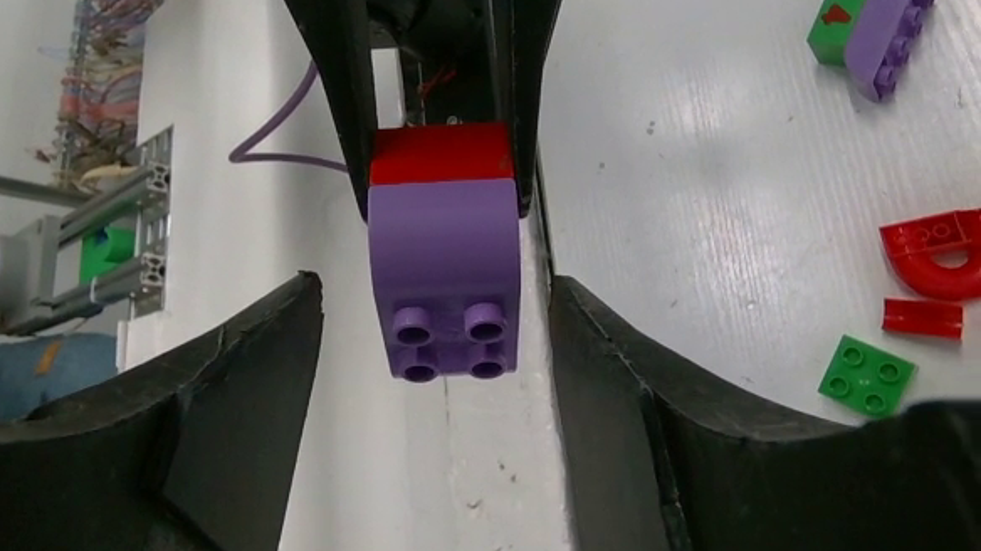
Input: To carry the red arch located at <934, 247> over to the purple brick located at <444, 286>, should the arm head toward the left side of the frame?
Output: yes
Input: Which way, right or left, would the purple dome located at <889, 27> travel in the picture if someone kicked it straight at the purple brick located at <444, 286>?
Output: left
